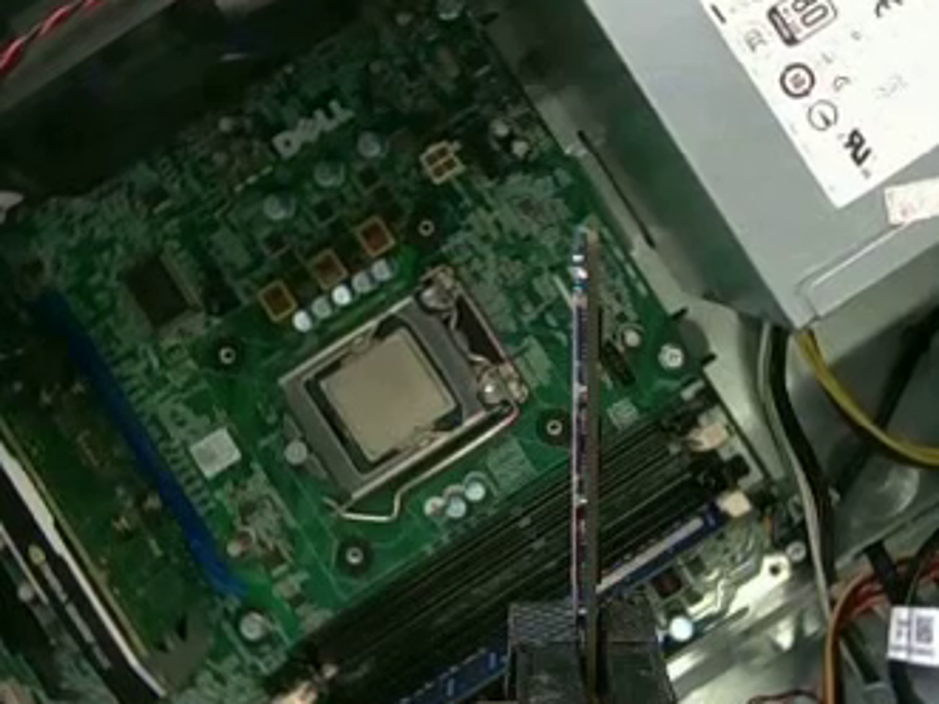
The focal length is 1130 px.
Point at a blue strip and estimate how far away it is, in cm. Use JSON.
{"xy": [52, 305], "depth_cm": 35.3}
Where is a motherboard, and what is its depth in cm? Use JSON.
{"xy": [211, 432], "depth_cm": 35.5}
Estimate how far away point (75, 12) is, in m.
0.212
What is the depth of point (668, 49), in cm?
21.7
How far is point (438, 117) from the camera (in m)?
0.359
